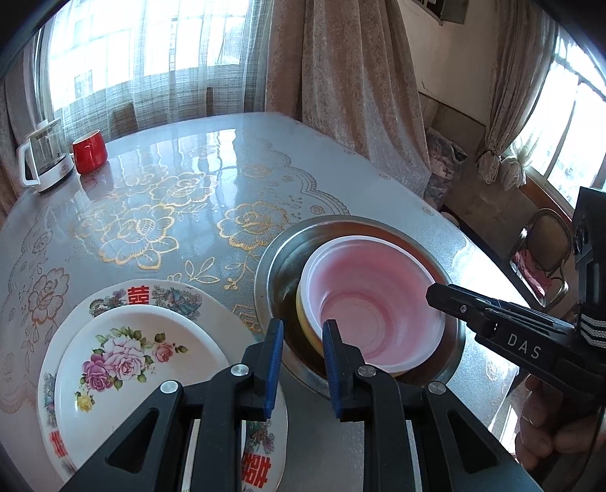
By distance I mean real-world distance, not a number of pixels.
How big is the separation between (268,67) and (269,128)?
42.6 centimetres

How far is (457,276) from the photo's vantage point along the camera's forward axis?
279 mm

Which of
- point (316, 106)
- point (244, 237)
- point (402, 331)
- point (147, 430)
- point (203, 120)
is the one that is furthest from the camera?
point (316, 106)

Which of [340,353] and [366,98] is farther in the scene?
[366,98]

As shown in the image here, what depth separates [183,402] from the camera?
0.203 ft

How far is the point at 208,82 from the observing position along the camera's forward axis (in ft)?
2.37

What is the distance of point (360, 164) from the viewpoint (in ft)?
1.54

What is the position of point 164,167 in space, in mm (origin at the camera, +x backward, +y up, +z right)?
(-365, 185, -261)

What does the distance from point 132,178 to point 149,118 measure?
65.8cm

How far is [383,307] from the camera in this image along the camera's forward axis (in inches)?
7.69

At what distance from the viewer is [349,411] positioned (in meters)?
0.06

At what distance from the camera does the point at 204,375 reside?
13.6 centimetres

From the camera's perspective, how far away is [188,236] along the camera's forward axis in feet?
0.84

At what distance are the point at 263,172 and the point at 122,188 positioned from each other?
10.32 inches

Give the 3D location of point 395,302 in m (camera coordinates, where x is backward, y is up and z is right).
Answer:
(-0.185, -0.032, 0.081)

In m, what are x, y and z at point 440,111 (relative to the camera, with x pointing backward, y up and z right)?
(-1.503, 1.401, 1.289)

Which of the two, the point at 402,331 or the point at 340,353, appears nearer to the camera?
the point at 340,353

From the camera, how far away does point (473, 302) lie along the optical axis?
0.12m

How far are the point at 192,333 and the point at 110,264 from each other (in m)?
0.17

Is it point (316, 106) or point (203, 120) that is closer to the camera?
point (203, 120)

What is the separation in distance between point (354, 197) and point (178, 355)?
0.33 metres

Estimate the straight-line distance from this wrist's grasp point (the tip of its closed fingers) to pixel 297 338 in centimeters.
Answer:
2.0

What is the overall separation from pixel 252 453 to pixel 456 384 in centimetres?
20.1

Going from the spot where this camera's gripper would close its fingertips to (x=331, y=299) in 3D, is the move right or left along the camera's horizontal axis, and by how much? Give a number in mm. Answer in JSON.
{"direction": "right", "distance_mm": 28}

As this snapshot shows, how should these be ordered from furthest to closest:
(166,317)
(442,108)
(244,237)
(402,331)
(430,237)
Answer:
(442,108) > (430,237) > (244,237) > (402,331) > (166,317)

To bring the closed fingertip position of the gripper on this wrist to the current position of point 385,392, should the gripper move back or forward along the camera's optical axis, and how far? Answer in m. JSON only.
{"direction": "back", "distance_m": 0.066}

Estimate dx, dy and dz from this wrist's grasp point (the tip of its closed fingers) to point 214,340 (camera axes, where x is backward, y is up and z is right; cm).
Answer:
(-1.4, -1.7, -5.8)
